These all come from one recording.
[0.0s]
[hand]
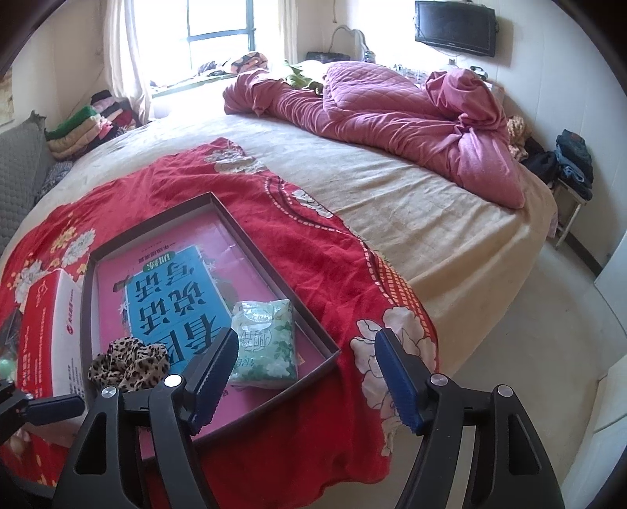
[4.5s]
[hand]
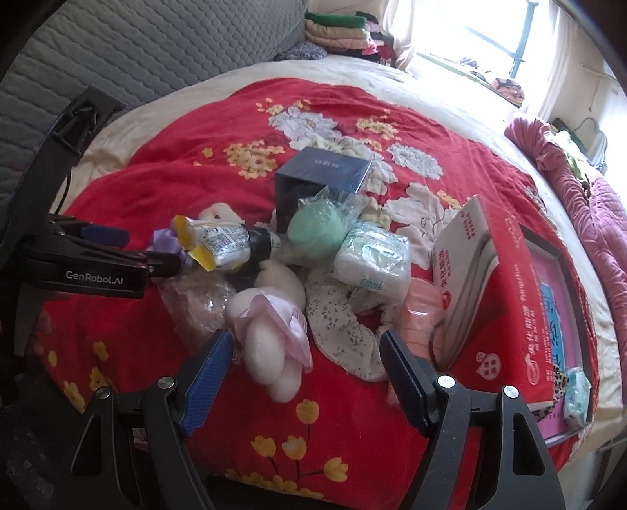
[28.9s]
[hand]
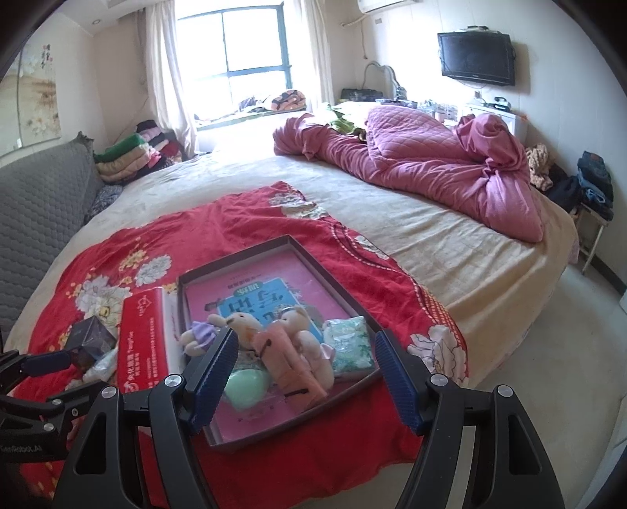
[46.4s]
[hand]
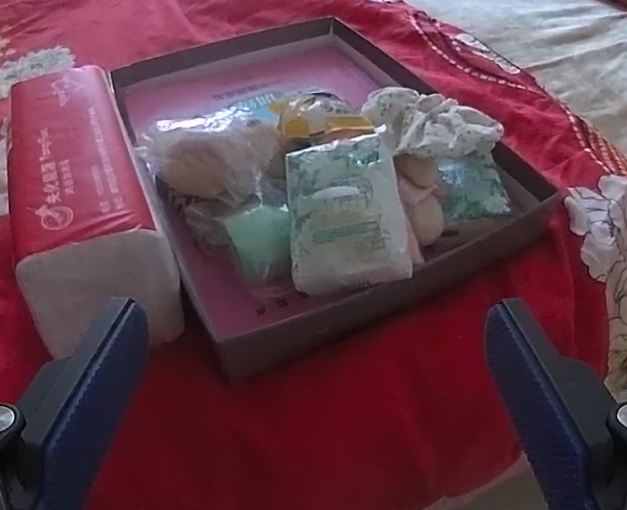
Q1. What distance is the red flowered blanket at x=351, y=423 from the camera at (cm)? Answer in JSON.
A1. {"result_cm": 26.9}

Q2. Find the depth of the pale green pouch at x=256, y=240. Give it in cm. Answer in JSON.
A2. {"result_cm": 28.9}

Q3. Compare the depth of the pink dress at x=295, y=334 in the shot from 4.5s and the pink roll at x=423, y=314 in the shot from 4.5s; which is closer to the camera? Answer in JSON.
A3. {"result": "pink dress"}

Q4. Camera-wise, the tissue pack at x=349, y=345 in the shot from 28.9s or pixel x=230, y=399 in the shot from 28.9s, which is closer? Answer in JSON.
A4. {"result": "pixel x=230, y=399 in the shot from 28.9s"}

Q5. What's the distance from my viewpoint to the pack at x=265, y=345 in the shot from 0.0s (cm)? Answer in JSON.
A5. {"result_cm": 17.0}

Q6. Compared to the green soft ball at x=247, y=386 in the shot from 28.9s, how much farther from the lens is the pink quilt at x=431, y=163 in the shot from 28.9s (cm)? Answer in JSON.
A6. {"result_cm": 38.4}

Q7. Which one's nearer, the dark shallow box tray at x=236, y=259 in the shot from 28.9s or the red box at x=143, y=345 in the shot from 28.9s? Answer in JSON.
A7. {"result": "red box"}

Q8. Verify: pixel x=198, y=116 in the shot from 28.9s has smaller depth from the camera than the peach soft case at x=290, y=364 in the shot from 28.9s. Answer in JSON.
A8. {"result": false}

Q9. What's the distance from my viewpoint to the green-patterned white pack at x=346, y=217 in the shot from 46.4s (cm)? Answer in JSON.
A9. {"result_cm": 26.9}

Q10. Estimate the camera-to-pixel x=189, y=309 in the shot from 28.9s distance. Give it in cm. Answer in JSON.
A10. {"result_cm": 35.8}

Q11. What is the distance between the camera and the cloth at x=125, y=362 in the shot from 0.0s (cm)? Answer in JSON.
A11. {"result_cm": 15.9}

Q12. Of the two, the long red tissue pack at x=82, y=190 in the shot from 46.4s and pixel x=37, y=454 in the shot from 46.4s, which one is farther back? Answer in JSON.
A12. {"result": "long red tissue pack at x=82, y=190 in the shot from 46.4s"}

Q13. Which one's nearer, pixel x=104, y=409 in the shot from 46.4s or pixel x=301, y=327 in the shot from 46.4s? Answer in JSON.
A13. {"result": "pixel x=104, y=409 in the shot from 46.4s"}

